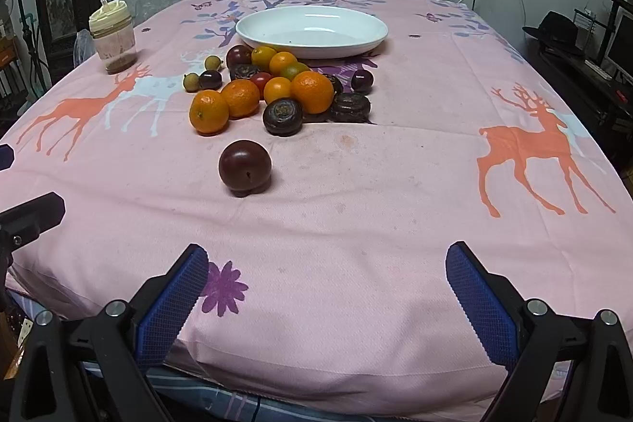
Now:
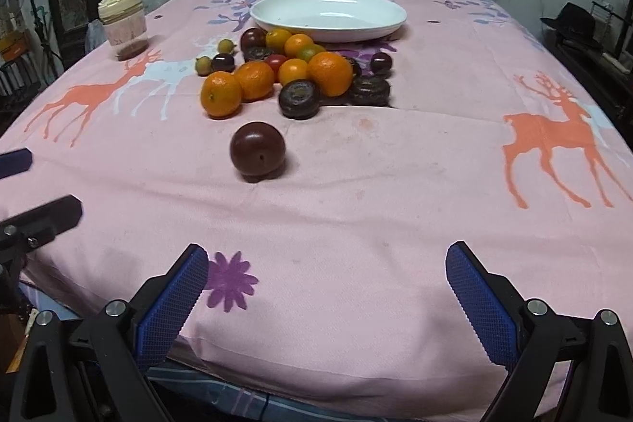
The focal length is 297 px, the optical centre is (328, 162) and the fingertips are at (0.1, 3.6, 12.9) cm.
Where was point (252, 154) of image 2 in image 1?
[240, 171]
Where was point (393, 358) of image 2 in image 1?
[373, 357]
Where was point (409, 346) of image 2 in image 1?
[389, 346]
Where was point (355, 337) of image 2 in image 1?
[339, 338]
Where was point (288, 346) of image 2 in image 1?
[277, 347]
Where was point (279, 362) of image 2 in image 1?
[271, 361]
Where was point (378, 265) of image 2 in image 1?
[359, 272]
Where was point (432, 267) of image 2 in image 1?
[411, 274]
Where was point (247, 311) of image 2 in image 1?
[239, 315]
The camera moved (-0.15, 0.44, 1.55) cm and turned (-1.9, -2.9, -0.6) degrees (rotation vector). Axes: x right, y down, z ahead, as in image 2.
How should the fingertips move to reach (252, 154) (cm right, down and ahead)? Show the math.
In image 1: (240, 171)
Lens distortion: small
With the camera's turn undone = (240, 171) rotated by (1.9, 2.9, 0.6) degrees = (256, 160)
Disparity in y = 160 - 154 = 6 px, too small to triangulate
Estimated depth ~ 19.8 cm
Right of the camera = (x - centre x) * depth / focal length = (252 - 328) * 19.8 / 297 = -5.1 cm
Down from the camera = (y - centre y) * depth / focal length = (154 - 162) * 19.8 / 297 = -0.5 cm
From the fingertips = (right, down, depth) - fingertips = (-5.1, -0.5, 19.8) - (0.1, 3.6, 12.9) = (-5.2, -4.1, 6.9) cm
Between the fingers? no
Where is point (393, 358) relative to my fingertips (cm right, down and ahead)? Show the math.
In image 1: (373, 357)
Lens distortion: large, but it has little effect on this depth
With the camera's turn undone = (373, 357) rotated by (1.9, 2.9, 0.6) degrees = (385, 345)
Disparity in y = 345 - 358 = -13 px
Pixels from centre = 345 - 162 = 183 px
Depth = (focal length * move down - pixels from centre * move ahead) / disparity = (297 * 0.44 - 183 * 1.55) / (-13) = (130.68 - 283.65) / (-13) = -152.97 / (-13) = 11.8 cm
Right of the camera ~ 3.1 cm
Down from the camera ~ 9.5 cm
From the fingertips = (right, down, depth) - fingertips = (3.1, 9.5, 11.8) - (0.1, 3.6, 12.9) = (3.0, 5.9, -1.1) cm
Between the fingers? no
